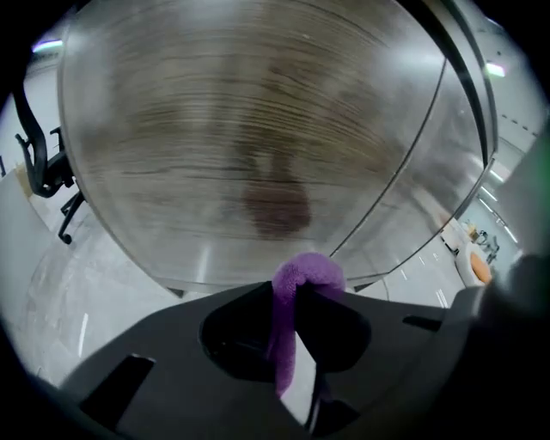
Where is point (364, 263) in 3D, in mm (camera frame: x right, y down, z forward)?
(201, 99, 256)

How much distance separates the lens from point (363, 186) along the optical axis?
0.11m

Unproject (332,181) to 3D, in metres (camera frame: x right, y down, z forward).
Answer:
(0.049, -0.034, 0.107)

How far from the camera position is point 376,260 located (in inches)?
10.15

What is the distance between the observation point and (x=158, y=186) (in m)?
0.09

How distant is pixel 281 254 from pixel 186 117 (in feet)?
0.60

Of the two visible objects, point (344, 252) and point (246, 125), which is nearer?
point (246, 125)

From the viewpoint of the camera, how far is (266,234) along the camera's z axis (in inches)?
5.86

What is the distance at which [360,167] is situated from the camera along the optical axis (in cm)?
9.7

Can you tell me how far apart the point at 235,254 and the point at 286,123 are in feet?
0.54

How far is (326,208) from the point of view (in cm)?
12.9

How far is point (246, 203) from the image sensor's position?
116 mm

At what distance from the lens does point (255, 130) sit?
0.07 metres

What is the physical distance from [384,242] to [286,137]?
0.823ft

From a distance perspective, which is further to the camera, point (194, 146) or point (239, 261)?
point (239, 261)

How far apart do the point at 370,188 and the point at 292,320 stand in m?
0.14

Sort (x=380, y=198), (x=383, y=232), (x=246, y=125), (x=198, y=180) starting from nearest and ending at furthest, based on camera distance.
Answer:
(x=246, y=125)
(x=198, y=180)
(x=380, y=198)
(x=383, y=232)
